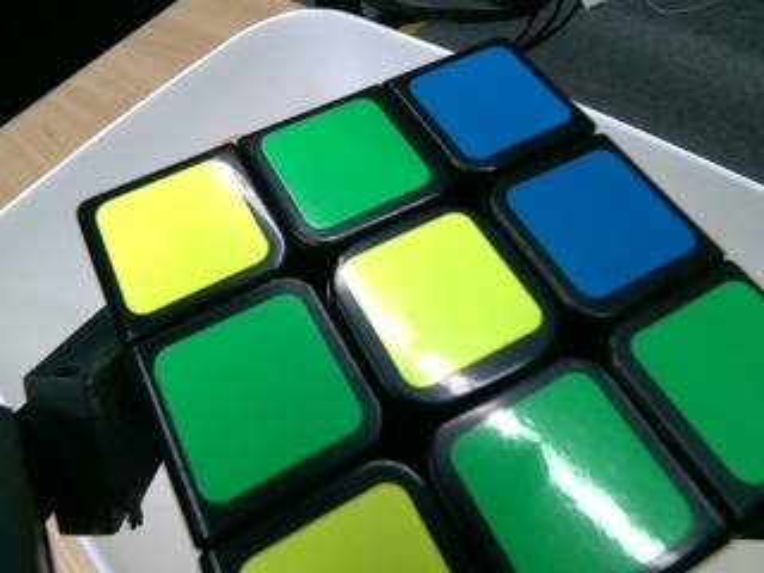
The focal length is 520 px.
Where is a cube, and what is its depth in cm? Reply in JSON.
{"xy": [445, 323], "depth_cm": 6.6}
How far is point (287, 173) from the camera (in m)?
0.078
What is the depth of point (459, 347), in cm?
6.5
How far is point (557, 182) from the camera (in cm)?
7.6
